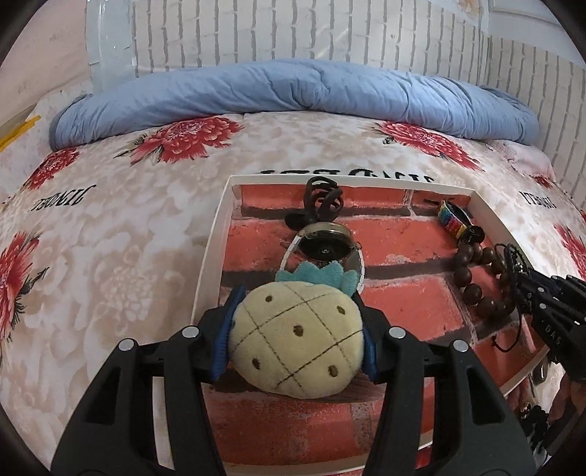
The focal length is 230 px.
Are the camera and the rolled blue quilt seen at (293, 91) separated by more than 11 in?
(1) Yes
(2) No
(1)

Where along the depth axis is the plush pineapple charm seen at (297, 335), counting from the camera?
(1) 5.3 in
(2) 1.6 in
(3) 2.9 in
(3)

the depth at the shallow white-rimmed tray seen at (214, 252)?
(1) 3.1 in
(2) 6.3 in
(2)

